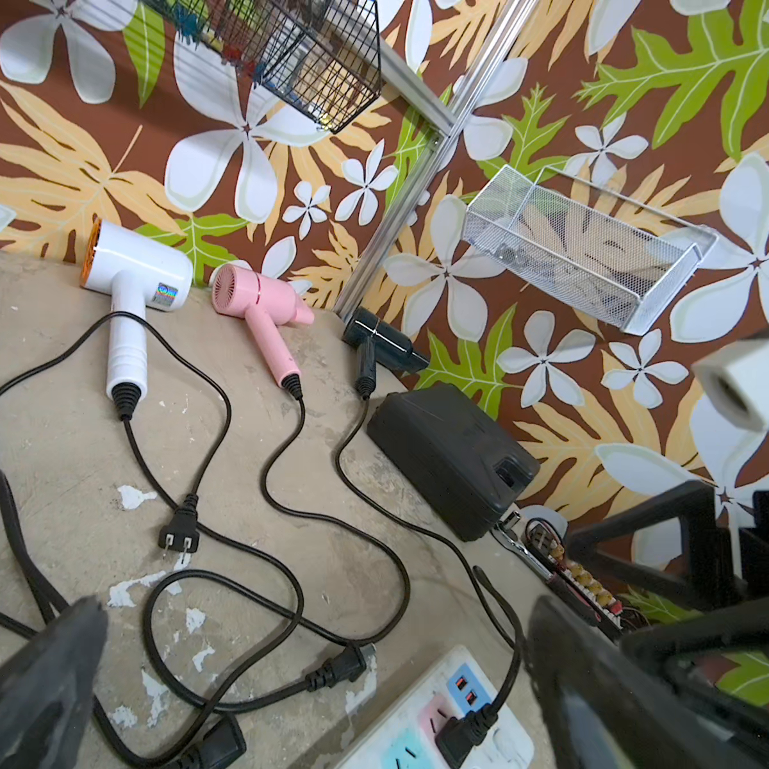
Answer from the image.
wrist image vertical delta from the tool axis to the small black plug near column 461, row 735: 22.8 centimetres down
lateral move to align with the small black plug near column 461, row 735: 8.9 centimetres to the right
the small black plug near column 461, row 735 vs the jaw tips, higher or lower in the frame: lower
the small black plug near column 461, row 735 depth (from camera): 27.6 centimetres
